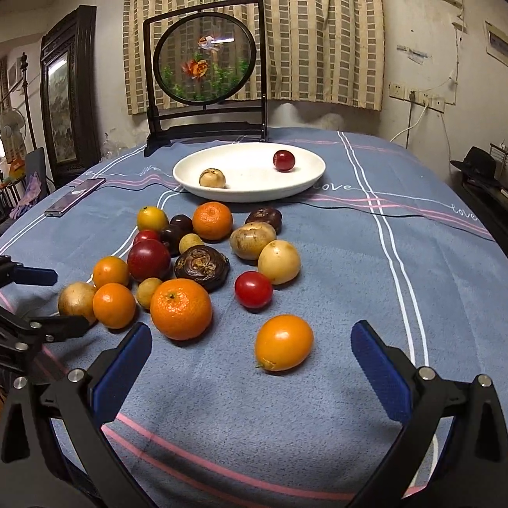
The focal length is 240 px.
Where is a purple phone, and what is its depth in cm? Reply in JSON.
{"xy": [57, 210], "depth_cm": 35.7}
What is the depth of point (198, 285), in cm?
16.7
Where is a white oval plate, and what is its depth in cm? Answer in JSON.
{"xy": [252, 179], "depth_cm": 38.6}
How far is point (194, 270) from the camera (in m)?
0.198
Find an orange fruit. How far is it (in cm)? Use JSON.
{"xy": [181, 309], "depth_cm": 14.9}
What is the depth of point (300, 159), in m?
0.425
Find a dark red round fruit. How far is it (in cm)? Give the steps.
Location: (252, 288)
Edges: (235, 290), (272, 290)
Size in pixels = 272 - 235 = 37 px
Physical size: about 2.9 cm
Distance from the camera = focal length * physical size / size in pixels = 240 * 2.9 / 37 = 18.8 cm
